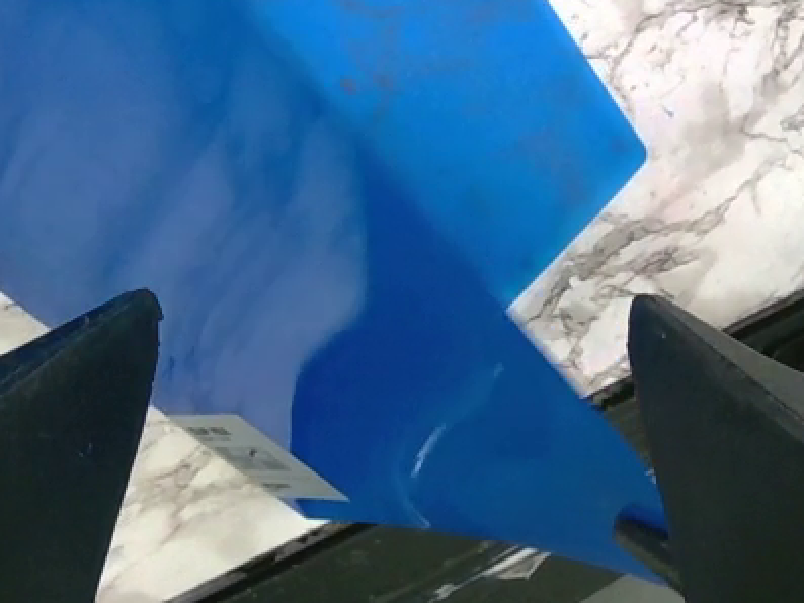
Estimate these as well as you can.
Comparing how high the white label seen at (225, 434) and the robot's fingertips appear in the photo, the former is lower.
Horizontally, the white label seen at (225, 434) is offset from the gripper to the left.
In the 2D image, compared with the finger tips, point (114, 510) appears lower.
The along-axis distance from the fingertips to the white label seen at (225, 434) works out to 0.069m.
